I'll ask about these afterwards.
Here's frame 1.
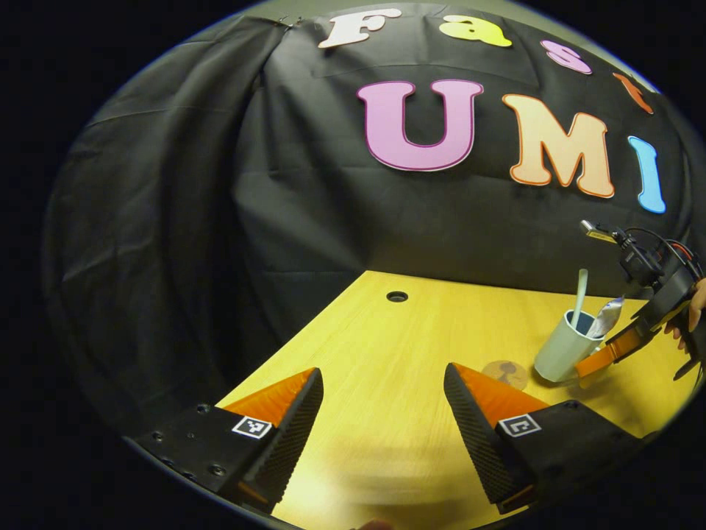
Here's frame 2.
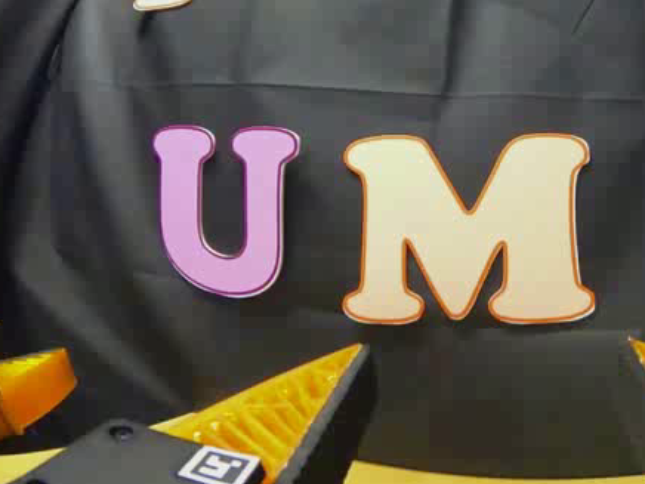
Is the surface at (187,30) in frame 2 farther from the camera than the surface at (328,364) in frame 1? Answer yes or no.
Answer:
Yes.
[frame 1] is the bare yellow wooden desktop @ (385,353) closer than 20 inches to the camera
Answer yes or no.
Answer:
Yes.
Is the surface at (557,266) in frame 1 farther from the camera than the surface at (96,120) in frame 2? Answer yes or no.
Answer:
No.
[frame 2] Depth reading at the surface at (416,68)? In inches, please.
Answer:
25.9 inches.
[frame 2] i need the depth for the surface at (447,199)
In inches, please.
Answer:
25.1 inches.
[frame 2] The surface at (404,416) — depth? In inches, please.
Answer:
27.1 inches.
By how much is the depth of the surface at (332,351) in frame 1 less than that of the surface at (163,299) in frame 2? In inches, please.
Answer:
15.7 inches.
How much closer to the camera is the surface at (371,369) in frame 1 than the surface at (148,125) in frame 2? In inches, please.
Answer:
15.9 inches.
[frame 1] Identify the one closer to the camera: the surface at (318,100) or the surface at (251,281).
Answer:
The surface at (318,100).
